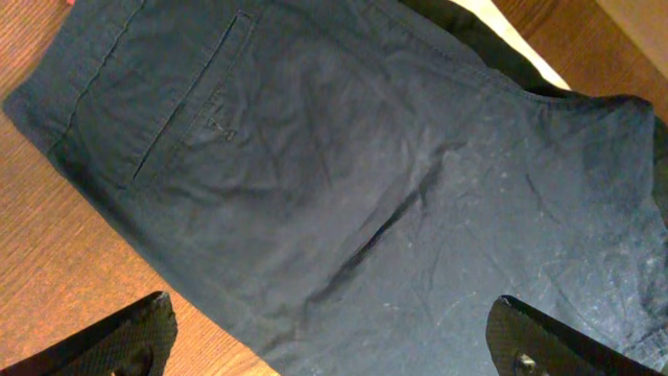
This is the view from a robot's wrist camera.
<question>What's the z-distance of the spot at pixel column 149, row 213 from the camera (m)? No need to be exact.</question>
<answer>Its depth is about 0.25 metres.</answer>
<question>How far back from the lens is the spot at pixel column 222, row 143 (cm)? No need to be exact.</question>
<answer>About 25 centimetres.</answer>
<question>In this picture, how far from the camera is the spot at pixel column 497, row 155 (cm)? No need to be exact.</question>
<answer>That's 26 centimetres.</answer>
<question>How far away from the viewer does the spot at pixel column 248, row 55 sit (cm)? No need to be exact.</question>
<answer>I'd say 24 centimetres.</answer>
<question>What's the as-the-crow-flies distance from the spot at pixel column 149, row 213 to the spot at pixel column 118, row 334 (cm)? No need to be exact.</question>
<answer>It comes to 20 centimetres.</answer>
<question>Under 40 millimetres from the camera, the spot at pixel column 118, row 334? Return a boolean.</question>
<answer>False</answer>
